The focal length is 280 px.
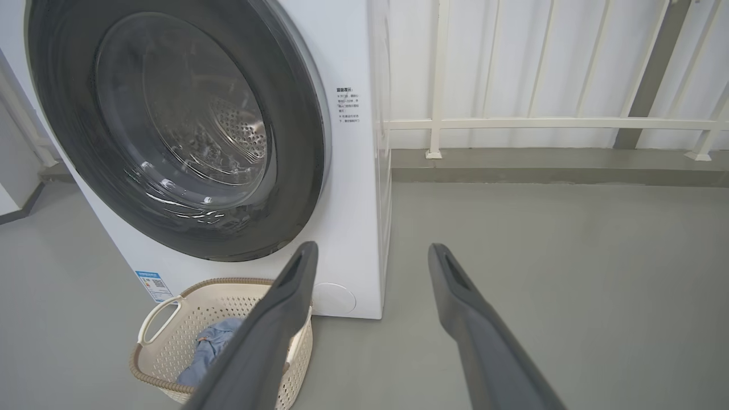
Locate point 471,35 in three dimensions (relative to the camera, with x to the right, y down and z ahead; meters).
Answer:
(0.413, -0.641, 1.062)

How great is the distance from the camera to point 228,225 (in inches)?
19.18

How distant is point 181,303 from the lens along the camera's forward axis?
556 millimetres

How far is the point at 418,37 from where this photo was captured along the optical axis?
3.546 feet

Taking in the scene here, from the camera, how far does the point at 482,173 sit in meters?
1.160

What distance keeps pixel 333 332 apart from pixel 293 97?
1.606ft

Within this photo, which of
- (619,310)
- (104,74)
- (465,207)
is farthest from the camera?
(465,207)

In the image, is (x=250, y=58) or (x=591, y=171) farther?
(x=591, y=171)

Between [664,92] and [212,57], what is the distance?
1.508 m

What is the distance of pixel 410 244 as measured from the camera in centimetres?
85.5

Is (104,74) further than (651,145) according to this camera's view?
No

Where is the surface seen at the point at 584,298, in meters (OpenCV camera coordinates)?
(0.507, 0.216, 0.635)

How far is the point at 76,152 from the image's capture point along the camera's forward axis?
17.78 inches

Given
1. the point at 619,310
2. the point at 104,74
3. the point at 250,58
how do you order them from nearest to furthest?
the point at 250,58 → the point at 104,74 → the point at 619,310

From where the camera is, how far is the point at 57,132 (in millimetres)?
435

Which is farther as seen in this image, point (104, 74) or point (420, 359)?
point (420, 359)

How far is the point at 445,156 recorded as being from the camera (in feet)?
4.127

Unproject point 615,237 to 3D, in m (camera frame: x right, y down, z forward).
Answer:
(0.742, 0.098, 0.810)

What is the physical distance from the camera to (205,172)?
525 millimetres

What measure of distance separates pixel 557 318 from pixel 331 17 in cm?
70.5

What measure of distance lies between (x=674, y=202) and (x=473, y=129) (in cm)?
75.2

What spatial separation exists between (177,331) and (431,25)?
1.224 meters

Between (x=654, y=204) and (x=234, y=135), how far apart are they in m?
1.324
